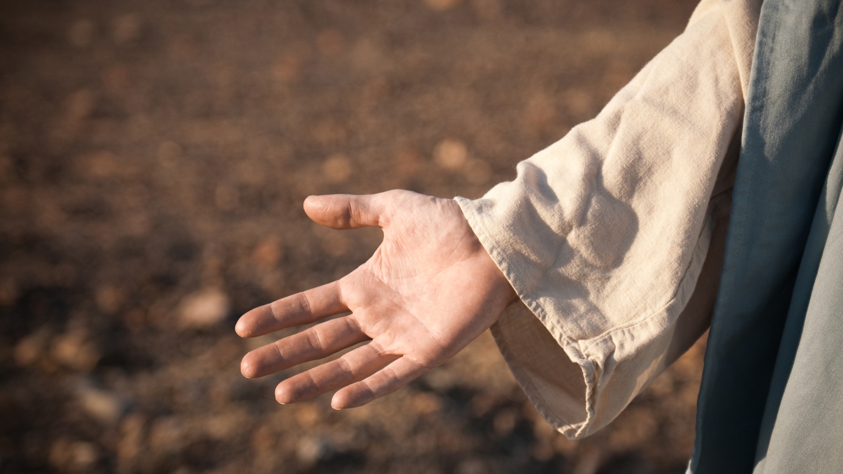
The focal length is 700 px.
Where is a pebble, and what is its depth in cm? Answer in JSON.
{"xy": [204, 308], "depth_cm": 78.0}
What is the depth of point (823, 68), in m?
0.313
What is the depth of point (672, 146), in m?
0.340
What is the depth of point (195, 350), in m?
0.734
